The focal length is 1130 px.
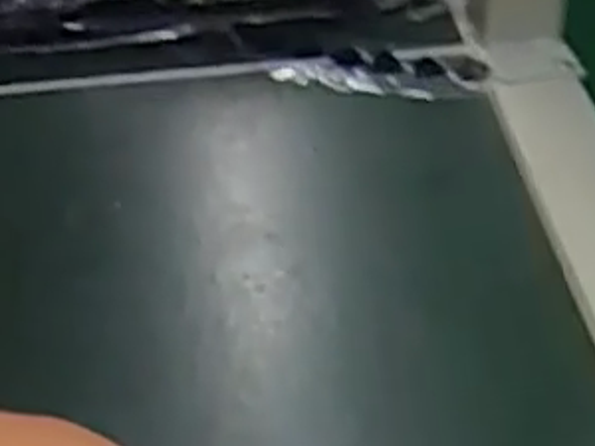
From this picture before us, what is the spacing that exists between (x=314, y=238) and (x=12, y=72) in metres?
0.201

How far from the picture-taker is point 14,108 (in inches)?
21.71

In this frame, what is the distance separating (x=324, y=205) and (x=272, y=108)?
8.4cm

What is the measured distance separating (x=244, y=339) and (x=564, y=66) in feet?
0.758

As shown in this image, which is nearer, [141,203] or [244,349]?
[244,349]

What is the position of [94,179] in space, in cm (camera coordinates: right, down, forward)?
(-9.0, -1.9, 49.5)

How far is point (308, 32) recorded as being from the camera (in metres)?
0.580

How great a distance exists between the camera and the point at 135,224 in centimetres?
47.2

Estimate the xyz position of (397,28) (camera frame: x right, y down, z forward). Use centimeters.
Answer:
(5.1, -9.9, 58.0)

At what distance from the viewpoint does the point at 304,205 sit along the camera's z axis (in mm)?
467

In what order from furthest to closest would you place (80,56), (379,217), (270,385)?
(80,56)
(379,217)
(270,385)

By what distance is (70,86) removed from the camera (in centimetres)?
55.3

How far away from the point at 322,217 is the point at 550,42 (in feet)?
0.589

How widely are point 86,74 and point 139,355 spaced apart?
0.196 m

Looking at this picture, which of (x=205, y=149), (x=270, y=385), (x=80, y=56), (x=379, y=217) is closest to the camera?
(x=270, y=385)

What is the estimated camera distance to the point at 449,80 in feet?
1.800

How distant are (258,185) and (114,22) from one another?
0.147m

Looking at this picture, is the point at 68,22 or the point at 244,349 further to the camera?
the point at 68,22

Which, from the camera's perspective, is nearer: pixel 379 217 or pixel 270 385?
pixel 270 385

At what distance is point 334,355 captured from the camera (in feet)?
1.336

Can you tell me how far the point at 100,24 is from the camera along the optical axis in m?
0.574

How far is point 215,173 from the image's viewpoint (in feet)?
1.621

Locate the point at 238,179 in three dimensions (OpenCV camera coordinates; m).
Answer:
(-0.026, -0.019, 0.490)
